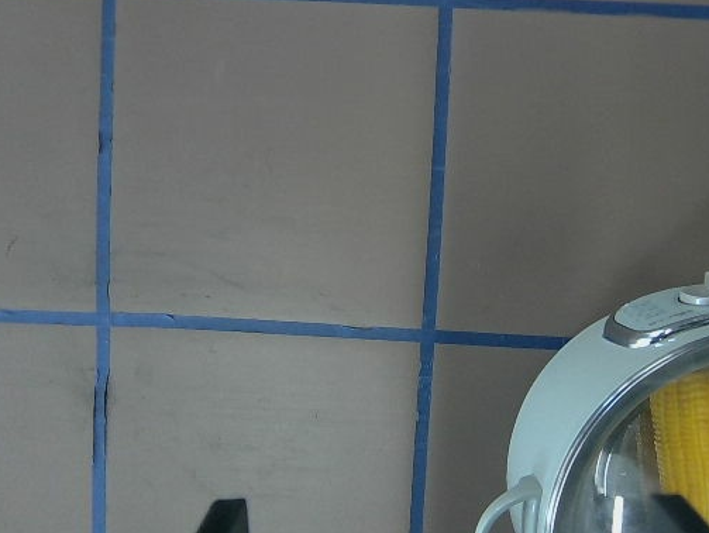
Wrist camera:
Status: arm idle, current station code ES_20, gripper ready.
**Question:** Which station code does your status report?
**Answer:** ES_20

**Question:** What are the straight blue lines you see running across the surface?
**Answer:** Strips of tape

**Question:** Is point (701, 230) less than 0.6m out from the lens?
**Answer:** yes

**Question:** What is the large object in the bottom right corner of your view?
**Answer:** A white electric pot with a clear lid

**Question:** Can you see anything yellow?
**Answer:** Yes

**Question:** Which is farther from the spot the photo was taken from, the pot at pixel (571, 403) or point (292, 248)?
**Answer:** point (292, 248)

